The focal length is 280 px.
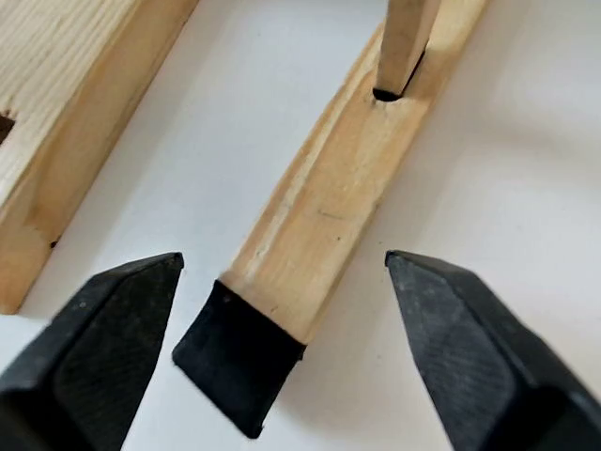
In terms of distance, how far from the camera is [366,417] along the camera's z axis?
0.307 ft

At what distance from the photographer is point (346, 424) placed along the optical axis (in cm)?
9.3

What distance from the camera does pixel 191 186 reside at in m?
0.123

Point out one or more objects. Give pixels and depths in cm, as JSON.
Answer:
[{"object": "leg", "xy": [319, 198], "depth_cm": 10.2}]

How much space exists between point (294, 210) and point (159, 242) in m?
0.059

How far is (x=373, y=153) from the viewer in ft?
0.342

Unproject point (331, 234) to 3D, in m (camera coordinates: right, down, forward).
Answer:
(0.012, -0.002, 0.098)

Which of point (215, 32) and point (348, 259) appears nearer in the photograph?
point (348, 259)

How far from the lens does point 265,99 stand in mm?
130

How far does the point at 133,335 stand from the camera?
0.231 feet

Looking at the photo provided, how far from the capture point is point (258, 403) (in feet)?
0.289

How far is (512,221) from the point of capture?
106mm

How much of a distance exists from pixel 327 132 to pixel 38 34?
13.6 centimetres

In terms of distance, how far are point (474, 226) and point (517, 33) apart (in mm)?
95

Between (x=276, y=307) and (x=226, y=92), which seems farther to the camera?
(x=226, y=92)

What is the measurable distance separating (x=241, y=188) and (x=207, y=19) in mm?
98

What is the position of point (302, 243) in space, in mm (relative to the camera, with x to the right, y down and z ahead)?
(3, 1, 98)

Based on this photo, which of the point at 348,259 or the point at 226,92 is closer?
the point at 348,259
